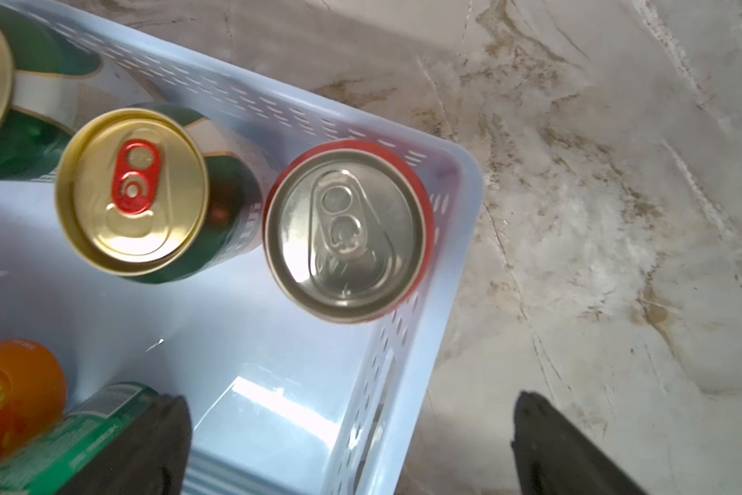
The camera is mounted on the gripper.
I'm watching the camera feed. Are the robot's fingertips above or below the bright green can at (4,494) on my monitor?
The robot's fingertips appear above the bright green can at (4,494) in the shot.
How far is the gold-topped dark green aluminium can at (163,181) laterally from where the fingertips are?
The horizontal offset in the image from the tool tip to the gold-topped dark green aluminium can at (163,181) is 6.5 cm to the left.
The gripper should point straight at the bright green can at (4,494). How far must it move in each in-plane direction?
The alignment correction needed for the bright green can at (4,494) in the gripper's own frame is 13.2 cm to the left and 7.4 cm down.
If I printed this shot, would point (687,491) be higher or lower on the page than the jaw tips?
Point (687,491) is lower in the shot.
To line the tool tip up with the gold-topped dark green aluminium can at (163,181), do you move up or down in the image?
To face the gold-topped dark green aluminium can at (163,181) head-on, the arm should shift in its camera frame up.
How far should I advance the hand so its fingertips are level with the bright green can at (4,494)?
Measured along the approach axis, the fingertips are short of the bright green can at (4,494) by 2.1 cm.
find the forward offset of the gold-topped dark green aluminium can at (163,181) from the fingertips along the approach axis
The approach depth from the fingertips to the gold-topped dark green aluminium can at (163,181) is about 5.9 cm.
